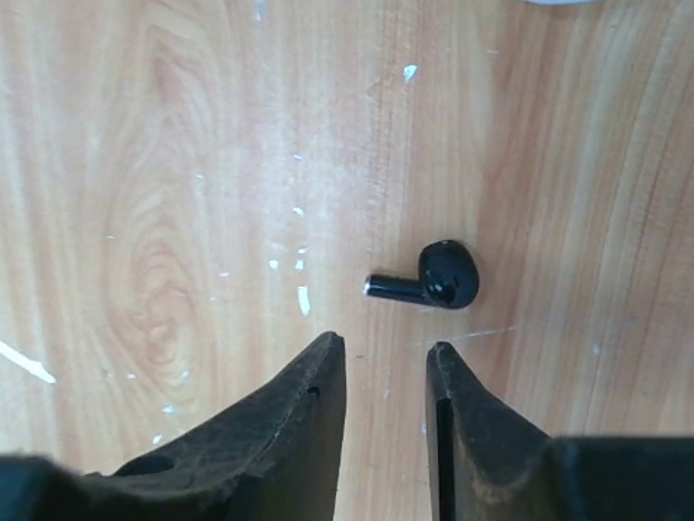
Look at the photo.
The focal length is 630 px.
| distant one of the surface at column 441, row 127, the surface at column 125, row 412 | surface at column 125, row 412 |
| the surface at column 342, row 21 observed depth (cm) | 15.2 |
| distance camera to the surface at column 537, row 339 (cm) | 16.9 |
| distant one of the surface at column 45, row 379, the surface at column 460, row 251 | surface at column 45, row 379 |
| the surface at column 441, row 127 → the surface at column 125, row 412 length (cm) | 14.3 |
| the surface at column 282, row 434 distance from lens (cm) | 8.9 |
